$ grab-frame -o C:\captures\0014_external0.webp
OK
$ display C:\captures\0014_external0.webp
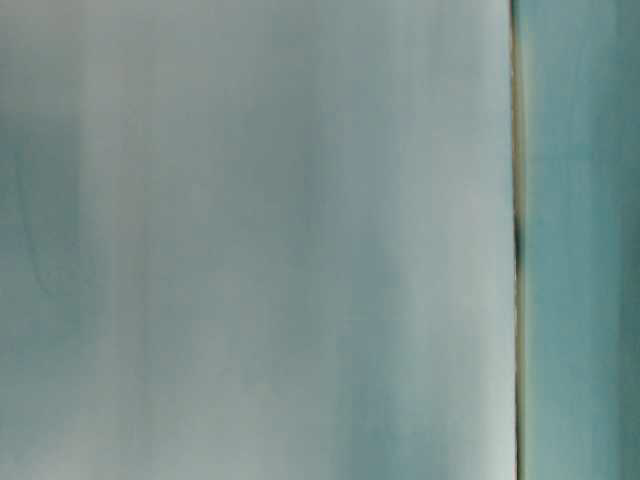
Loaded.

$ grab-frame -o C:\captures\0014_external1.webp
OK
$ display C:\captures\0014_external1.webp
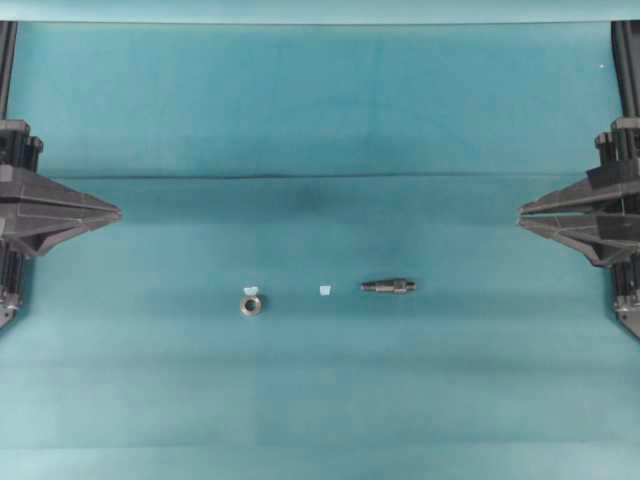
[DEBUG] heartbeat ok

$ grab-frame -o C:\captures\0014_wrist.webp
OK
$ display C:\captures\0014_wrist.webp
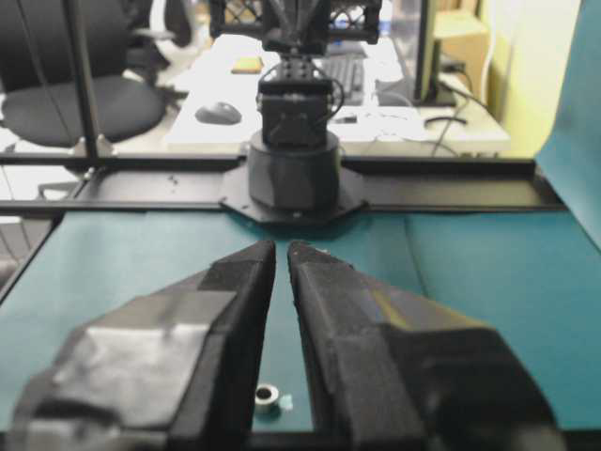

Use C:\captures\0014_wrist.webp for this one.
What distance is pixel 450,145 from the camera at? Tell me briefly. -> Maybe 104.4cm.
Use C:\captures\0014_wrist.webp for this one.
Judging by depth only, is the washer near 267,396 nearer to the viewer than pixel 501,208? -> Yes
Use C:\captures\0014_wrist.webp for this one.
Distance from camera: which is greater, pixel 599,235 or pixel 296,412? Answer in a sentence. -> Pixel 599,235 is more distant.
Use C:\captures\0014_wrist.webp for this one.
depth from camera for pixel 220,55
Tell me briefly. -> Approximately 148.9cm.
